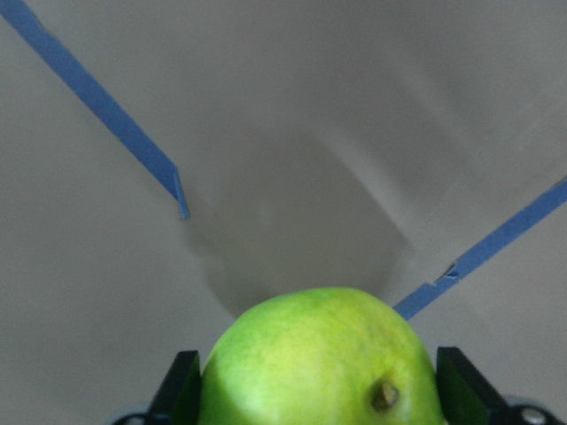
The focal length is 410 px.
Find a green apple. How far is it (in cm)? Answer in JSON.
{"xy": [322, 356], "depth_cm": 12.3}
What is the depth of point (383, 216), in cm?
17.9
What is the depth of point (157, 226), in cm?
17.7
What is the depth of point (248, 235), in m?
0.18
